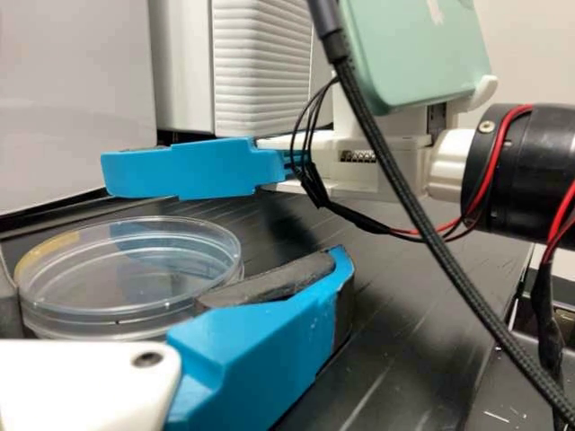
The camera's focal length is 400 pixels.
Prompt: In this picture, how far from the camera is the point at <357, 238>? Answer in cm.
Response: Roughly 29.4 centimetres.

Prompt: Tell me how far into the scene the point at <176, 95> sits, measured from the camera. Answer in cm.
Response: Roughly 40.6 centimetres.

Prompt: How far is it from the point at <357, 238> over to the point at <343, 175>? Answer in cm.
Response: Roughly 8.8 centimetres.

